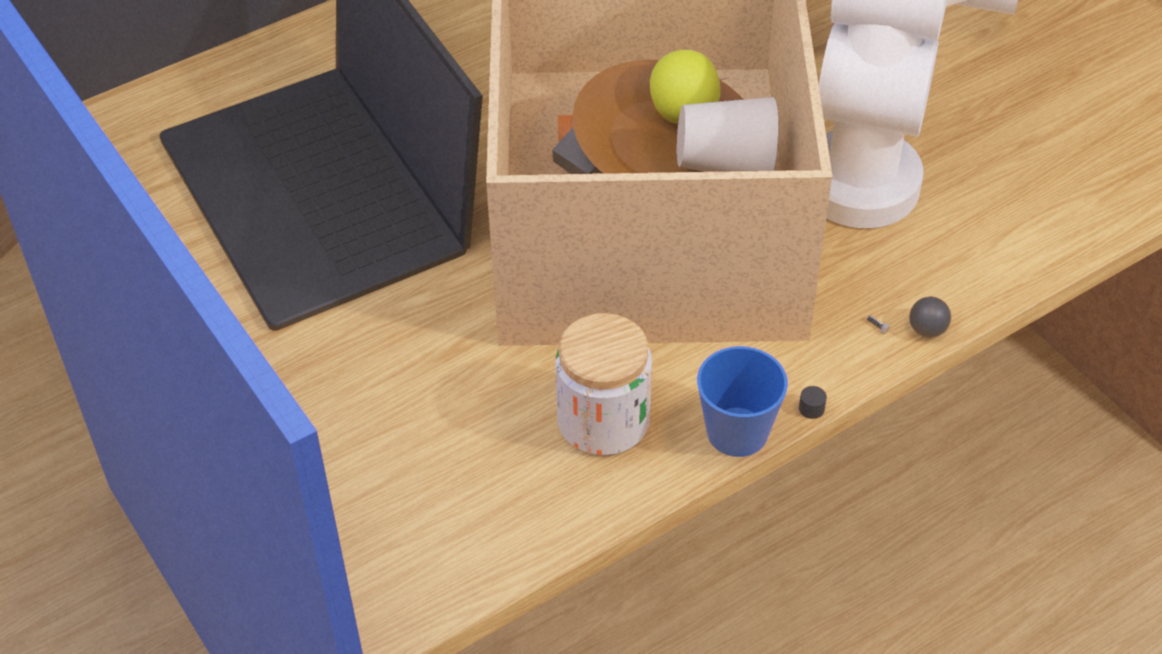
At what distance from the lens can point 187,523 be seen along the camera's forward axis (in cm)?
182.3

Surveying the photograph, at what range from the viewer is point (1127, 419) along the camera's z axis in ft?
8.022

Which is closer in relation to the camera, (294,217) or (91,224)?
(91,224)

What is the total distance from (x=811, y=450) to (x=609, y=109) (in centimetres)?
80.5

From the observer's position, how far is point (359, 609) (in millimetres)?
1493

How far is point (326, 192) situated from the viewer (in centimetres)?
180.4

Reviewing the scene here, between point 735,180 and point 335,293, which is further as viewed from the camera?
point 335,293

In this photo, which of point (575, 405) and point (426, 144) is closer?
point (575, 405)

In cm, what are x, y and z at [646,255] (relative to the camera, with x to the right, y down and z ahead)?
(6.0, -6.5, 158.9)

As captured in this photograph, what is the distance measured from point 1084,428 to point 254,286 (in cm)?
126.1

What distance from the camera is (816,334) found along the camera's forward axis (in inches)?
66.47

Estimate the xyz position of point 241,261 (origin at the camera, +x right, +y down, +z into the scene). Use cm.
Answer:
(-33.9, -6.6, 174.3)

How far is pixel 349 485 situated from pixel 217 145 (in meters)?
0.468

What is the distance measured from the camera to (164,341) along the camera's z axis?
1422mm

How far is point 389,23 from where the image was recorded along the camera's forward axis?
174.8 centimetres

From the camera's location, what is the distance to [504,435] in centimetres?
161.3

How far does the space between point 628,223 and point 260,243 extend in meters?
0.417
